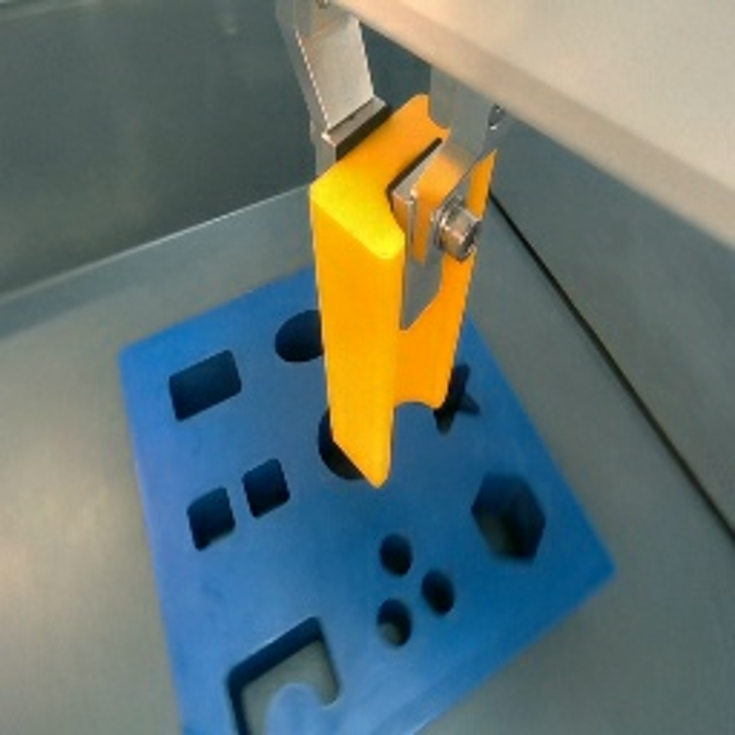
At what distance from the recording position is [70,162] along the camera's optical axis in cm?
34.9

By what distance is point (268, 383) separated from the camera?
290mm

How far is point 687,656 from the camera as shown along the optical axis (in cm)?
27.5

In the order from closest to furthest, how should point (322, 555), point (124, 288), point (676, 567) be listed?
1. point (322, 555)
2. point (676, 567)
3. point (124, 288)

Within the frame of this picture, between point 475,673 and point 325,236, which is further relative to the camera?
point 475,673

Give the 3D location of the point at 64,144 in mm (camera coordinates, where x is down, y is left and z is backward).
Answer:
(-129, 227, -342)

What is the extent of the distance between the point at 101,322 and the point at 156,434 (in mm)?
144

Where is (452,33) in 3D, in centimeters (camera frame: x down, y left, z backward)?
(-4.4, -1.6, -7.8)

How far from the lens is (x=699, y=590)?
29.2 centimetres

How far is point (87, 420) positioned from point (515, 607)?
0.306m

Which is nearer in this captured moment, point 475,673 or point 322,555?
point 475,673

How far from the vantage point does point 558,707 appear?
0.261m

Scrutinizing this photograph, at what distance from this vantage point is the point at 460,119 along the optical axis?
0.101 metres

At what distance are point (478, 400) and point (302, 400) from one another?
0.113 metres

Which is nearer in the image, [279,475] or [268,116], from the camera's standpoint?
[279,475]

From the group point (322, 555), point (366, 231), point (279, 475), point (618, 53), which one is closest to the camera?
point (618, 53)

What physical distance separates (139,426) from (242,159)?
221mm

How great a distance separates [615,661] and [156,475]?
29.0 centimetres

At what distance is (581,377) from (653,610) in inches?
5.33

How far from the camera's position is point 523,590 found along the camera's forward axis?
0.241m

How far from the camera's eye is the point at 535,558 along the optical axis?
248 millimetres

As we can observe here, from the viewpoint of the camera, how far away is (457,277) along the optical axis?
154 millimetres

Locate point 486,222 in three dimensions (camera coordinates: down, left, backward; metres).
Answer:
(-0.107, -0.125, -0.438)
